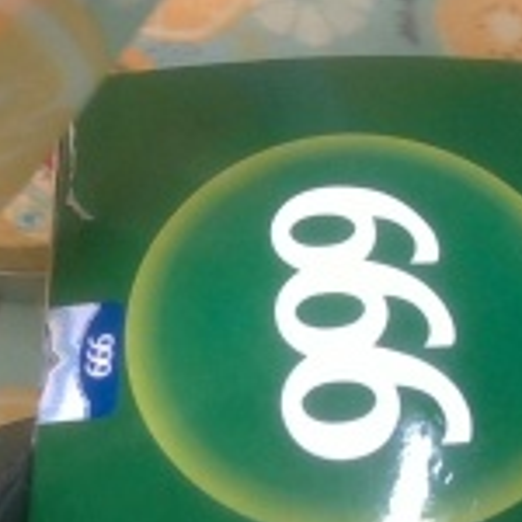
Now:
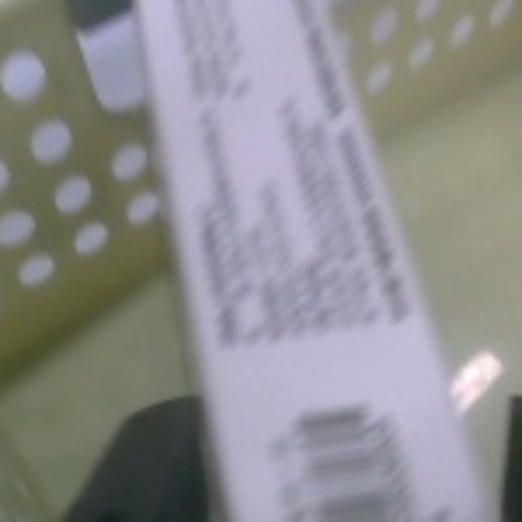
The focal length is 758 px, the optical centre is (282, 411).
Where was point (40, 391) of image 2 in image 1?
out of view
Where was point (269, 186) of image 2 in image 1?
out of view
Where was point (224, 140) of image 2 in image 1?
out of view
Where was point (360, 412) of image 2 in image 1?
out of view
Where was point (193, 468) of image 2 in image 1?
on the gripper
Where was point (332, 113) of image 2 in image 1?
out of view
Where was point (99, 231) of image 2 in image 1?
out of view
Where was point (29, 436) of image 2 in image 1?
out of view
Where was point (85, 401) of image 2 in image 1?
out of view
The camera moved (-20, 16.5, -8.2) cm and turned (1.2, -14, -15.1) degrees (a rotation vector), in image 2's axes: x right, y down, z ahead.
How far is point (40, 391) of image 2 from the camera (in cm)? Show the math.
Match in image 1: out of view, so can't triangulate
Depth ≈ 19.1 cm
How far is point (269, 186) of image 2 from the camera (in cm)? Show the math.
Match in image 1: out of view, so can't triangulate
Depth ≈ 8.4 cm
